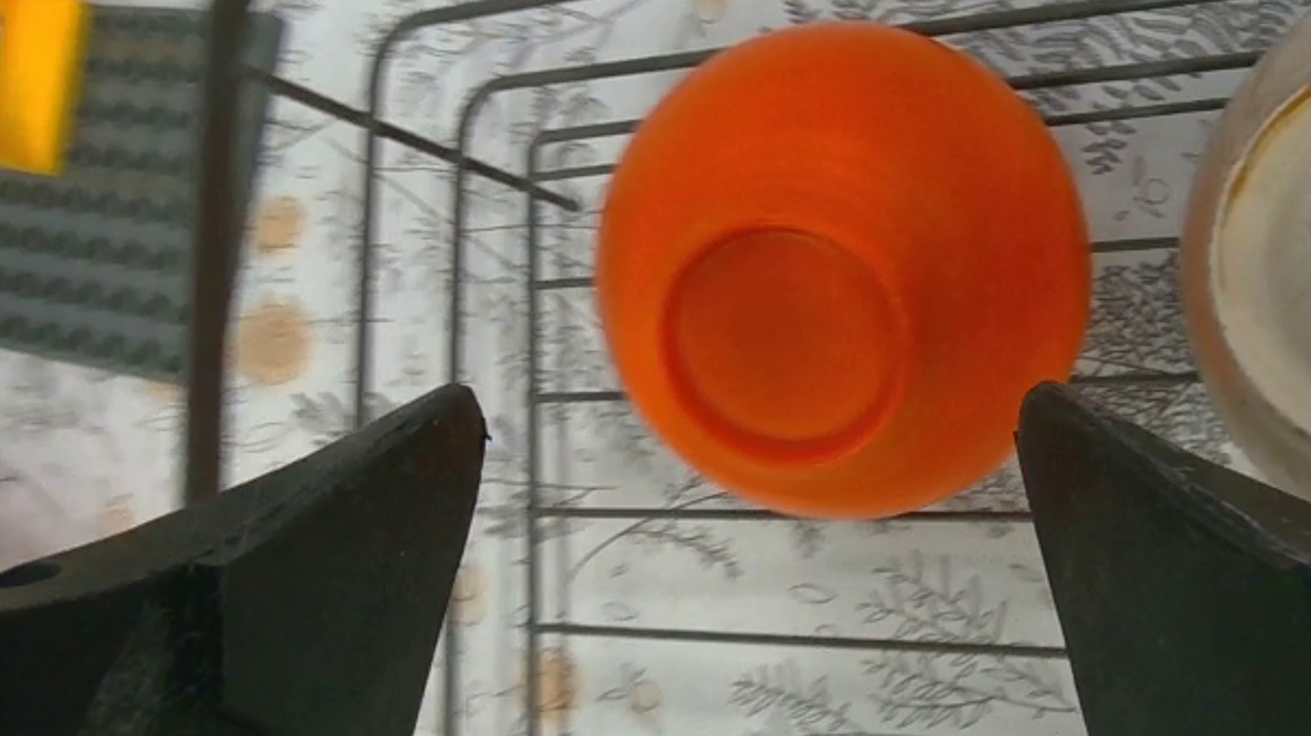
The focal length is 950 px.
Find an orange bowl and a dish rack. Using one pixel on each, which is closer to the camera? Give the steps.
Orange bowl: pixel (843, 251), depth ≈ 16.4 cm
Dish rack: pixel (530, 519), depth ≈ 27.5 cm
Comparison: 16.4 < 27.5
Closer to the camera: orange bowl
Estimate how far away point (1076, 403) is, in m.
0.128
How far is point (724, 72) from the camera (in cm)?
19.3
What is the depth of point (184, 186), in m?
0.316
